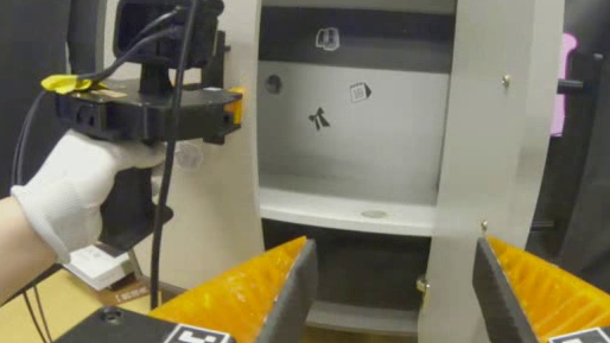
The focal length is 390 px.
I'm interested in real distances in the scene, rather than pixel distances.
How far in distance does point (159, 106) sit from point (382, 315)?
57.2cm

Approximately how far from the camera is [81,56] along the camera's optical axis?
976 millimetres

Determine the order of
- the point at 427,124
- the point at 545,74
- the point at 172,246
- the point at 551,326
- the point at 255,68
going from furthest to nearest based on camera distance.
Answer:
the point at 427,124 → the point at 172,246 → the point at 255,68 → the point at 545,74 → the point at 551,326

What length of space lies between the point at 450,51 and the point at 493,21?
509 mm

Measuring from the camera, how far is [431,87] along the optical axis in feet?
2.337

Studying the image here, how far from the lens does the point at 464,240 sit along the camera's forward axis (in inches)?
11.25

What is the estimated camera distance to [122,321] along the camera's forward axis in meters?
0.088

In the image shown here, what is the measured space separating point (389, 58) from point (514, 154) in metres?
0.598

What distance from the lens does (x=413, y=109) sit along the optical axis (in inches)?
29.16

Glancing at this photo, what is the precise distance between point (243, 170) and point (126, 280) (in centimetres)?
49.9

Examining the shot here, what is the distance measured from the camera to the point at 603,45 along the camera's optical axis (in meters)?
0.735

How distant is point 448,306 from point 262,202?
35.8cm

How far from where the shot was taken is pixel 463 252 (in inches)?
11.23

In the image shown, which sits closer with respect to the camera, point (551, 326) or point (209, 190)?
point (551, 326)

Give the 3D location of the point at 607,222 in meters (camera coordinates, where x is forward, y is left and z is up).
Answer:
(0.894, -0.894, -0.235)

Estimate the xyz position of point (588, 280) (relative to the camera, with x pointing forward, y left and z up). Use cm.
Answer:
(97.8, -89.5, -48.2)

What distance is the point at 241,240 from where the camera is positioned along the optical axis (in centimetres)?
55.3

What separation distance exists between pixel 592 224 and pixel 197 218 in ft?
3.545

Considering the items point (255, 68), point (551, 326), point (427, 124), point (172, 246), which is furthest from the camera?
point (427, 124)

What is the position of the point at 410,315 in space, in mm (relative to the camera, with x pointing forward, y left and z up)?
(622, -168, -299)

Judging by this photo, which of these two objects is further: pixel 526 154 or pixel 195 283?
pixel 195 283

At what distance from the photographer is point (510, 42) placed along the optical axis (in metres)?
0.175
